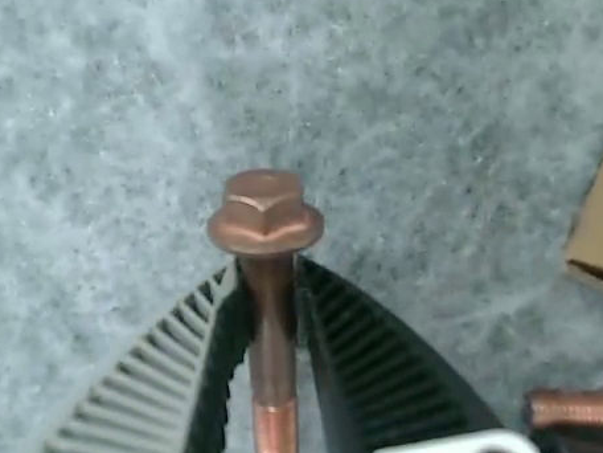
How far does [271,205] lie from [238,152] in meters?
0.04

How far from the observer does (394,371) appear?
0.308 ft

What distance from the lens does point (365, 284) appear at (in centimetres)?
14.4

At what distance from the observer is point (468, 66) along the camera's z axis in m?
0.14

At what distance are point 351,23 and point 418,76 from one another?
0.02 meters

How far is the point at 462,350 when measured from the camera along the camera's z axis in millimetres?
148

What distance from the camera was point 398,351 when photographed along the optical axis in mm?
98

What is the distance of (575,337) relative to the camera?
0.494 feet

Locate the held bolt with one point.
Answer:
(266,227)

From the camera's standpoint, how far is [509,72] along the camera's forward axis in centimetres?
14.2

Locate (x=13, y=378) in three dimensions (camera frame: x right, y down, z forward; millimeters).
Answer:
(-65, 34, 139)

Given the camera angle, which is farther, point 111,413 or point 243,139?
point 243,139

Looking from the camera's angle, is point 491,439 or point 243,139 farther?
point 243,139

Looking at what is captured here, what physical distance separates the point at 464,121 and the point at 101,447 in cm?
10.5

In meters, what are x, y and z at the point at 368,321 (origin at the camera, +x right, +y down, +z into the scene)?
(0.012, 0.017, 0.107)

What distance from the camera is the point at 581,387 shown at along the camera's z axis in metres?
0.15

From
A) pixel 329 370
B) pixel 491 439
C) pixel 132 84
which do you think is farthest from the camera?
pixel 132 84

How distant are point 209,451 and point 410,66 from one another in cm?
9.5
